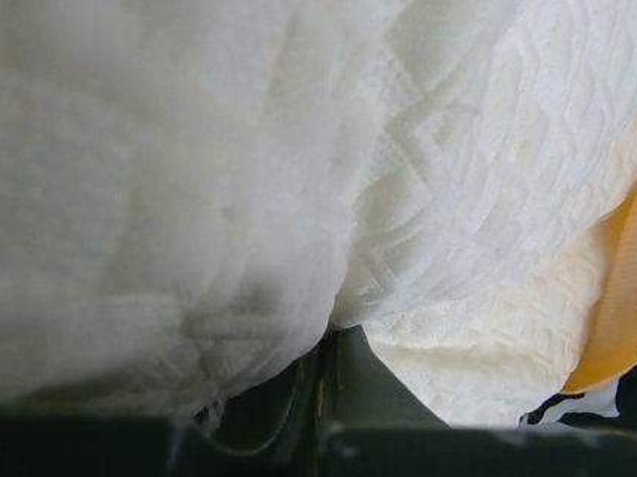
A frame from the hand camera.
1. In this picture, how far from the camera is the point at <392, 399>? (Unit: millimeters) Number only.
84
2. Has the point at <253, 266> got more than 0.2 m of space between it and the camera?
no
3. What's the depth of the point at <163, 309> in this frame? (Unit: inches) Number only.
2.5
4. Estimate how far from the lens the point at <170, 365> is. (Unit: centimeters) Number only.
7.2
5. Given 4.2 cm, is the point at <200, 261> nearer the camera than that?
no
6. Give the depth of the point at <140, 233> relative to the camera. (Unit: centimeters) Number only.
5.6
